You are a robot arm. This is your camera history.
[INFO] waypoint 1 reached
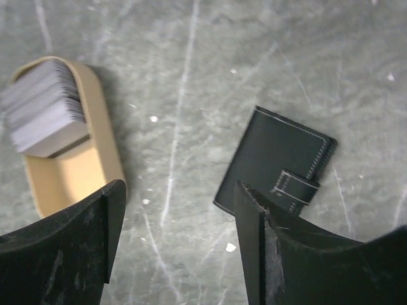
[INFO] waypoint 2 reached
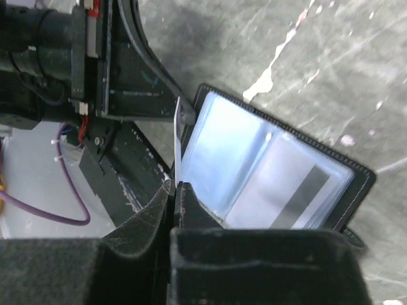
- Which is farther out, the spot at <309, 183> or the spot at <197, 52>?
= spot at <197, 52>
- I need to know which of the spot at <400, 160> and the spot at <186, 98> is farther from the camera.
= spot at <186, 98>
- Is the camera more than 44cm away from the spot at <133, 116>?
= nope
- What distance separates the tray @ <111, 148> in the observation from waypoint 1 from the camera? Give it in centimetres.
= 32
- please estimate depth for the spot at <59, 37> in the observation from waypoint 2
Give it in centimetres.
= 23
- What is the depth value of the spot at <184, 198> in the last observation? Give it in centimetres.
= 12
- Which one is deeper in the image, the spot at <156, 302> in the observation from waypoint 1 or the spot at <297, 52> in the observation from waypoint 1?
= spot at <156, 302> in the observation from waypoint 1
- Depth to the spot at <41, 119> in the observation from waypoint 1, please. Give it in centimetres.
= 29
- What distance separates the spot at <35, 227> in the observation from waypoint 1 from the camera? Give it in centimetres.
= 9
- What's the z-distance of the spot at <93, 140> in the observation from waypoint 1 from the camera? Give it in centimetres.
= 30
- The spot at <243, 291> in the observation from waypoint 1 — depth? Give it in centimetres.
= 32
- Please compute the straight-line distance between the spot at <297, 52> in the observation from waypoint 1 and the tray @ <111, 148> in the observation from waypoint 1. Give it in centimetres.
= 21
